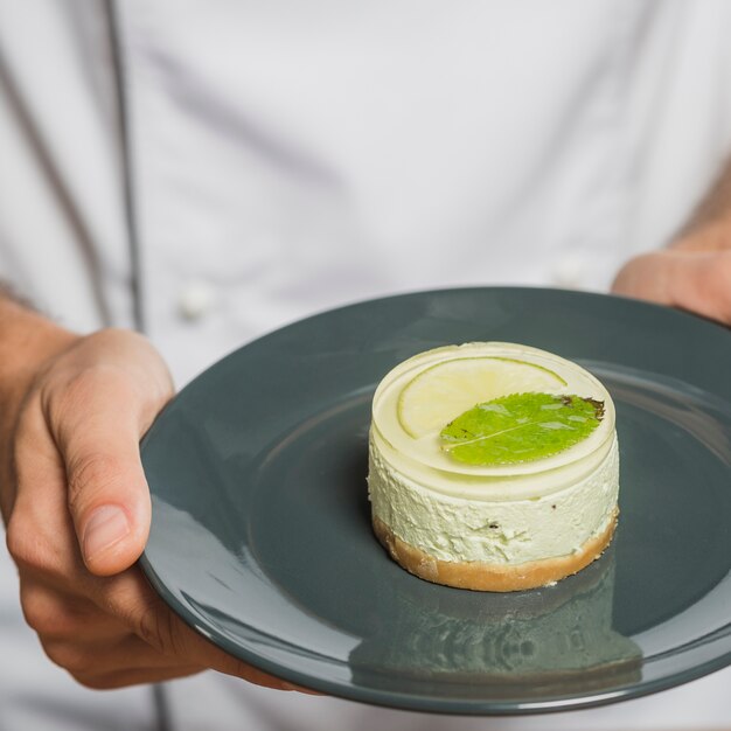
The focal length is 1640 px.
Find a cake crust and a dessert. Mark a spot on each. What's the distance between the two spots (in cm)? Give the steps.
Cake crust: at (492, 571), depth ≈ 49.2 cm
Dessert: at (492, 466), depth ≈ 48.2 cm
Offset in the image plane ≈ 3.2 cm
Depth offset = 49.2 - 48.2 = 1.0 cm
Straight-line distance = √(offset in the image plane² + depth offset²) = √(3.2² + 1.0²) = 3.4 cm
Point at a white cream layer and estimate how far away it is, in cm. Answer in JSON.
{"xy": [499, 492], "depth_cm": 48.1}
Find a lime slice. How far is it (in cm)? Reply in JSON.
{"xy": [466, 389], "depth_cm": 51.9}
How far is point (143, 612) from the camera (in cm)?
50.0
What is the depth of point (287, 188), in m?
0.67
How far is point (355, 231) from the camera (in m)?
0.67
